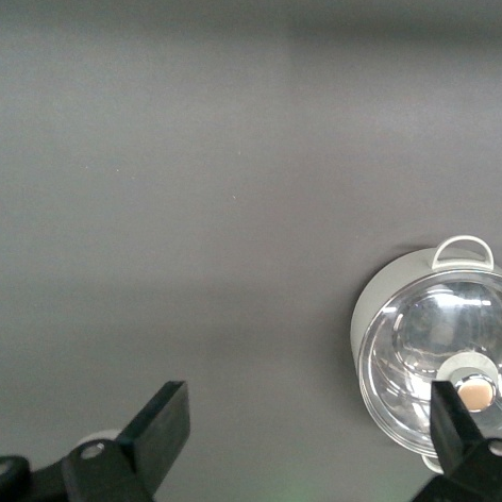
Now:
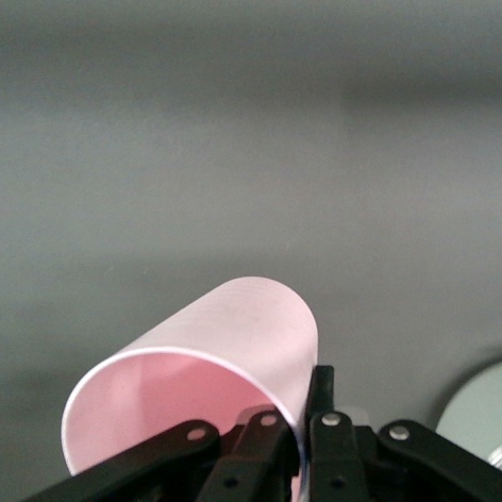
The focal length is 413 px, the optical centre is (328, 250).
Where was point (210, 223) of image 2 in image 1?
[174, 130]
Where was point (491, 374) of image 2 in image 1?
[397, 260]
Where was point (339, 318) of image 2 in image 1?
[279, 215]
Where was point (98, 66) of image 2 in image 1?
out of view
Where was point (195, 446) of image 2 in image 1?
on the gripper
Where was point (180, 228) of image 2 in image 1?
[149, 133]
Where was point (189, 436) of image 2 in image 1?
on the gripper
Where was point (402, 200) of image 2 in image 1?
[332, 118]
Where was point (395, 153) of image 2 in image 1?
[327, 79]
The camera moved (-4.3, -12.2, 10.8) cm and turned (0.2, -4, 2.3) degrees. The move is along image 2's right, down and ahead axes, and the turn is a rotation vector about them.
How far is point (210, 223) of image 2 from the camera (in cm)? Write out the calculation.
Same point in image 1: (174, 130)
Lens distortion: small
With the camera's turn undone = (174, 130) rotated by (-0.2, 4, -2.3) degrees = (202, 140)
Shift in y = 140 - 223 = -83 px
Pixels from centre = 140 - 250 = -110 px
Depth = (focal length * move down - pixels from centre * move ahead) / shift = (413 * (-12.2) - (-110) * 10.8) / (-83) = (-5038.6 - (-1188)) / (-83) = -3850.6 / (-83) = 46.4 cm
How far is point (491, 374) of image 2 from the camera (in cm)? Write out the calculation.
Same point in image 1: (397, 260)
Lens distortion: small
With the camera's turn undone = (397, 260) rotated by (-0.2, 4, -2.3) degrees = (427, 258)
Shift in y = 258 - 374 = -116 px
Pixels from centre = 258 - 250 = 8 px
Depth = (focal length * move down - pixels from centre * move ahead) / shift = (413 * (-12.2) - 8 * 10.8) / (-116) = (-5038.6 - 86.4) / (-116) = -5125 / (-116) = 44.2 cm
